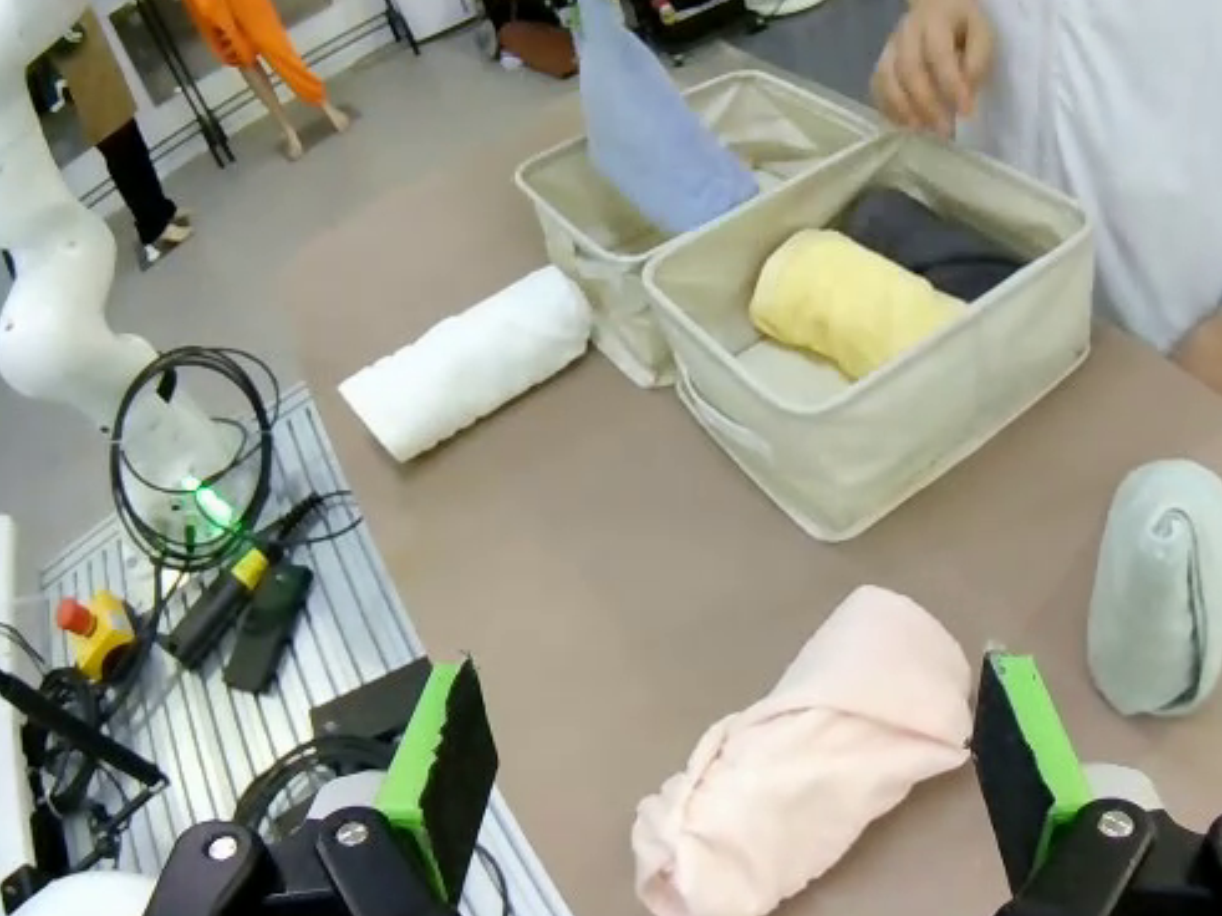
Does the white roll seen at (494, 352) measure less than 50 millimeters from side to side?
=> Nope
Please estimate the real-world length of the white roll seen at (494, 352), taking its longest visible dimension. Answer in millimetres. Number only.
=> 218
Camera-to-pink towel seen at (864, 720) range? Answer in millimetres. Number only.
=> 458
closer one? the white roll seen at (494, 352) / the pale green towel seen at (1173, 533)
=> pale green towel
